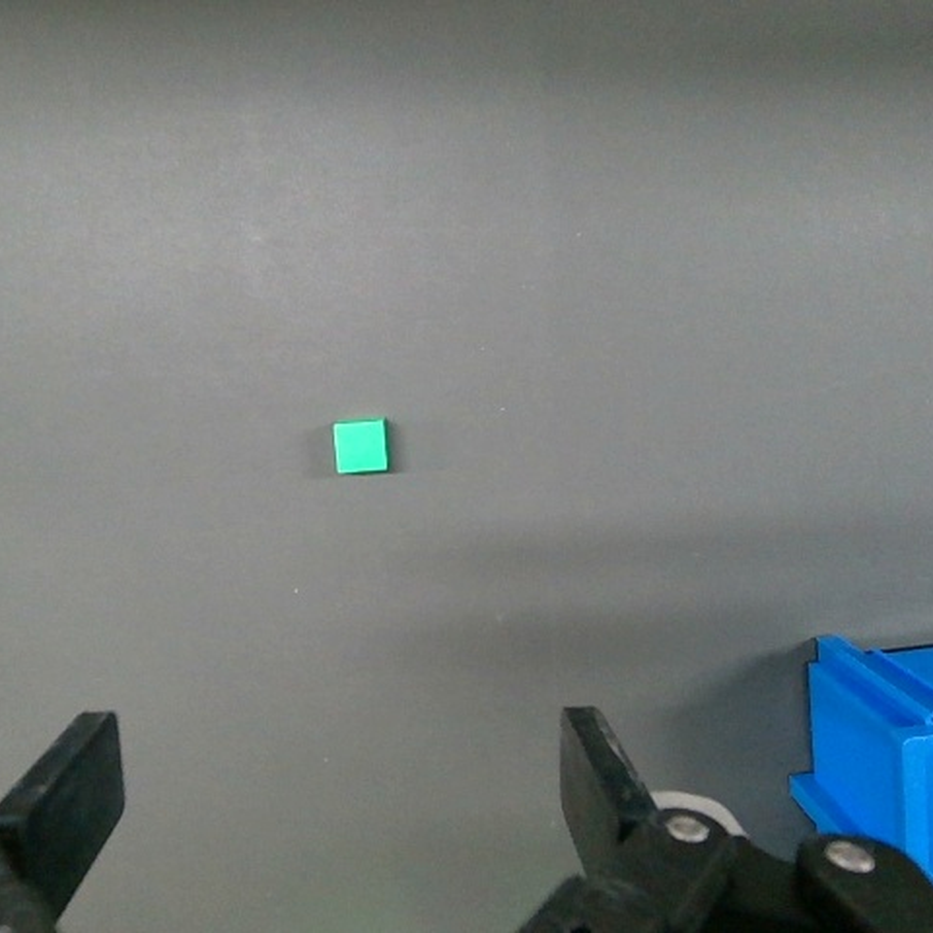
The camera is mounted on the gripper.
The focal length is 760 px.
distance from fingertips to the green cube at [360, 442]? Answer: 39.3 centimeters
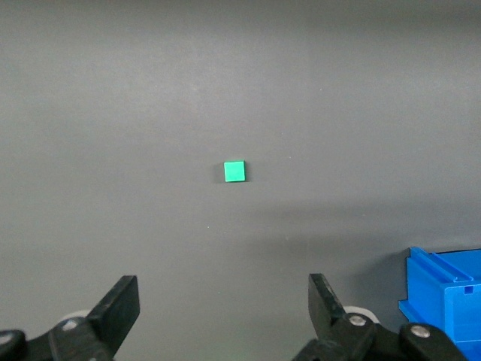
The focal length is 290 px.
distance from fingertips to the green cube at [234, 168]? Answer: 39.0 centimeters
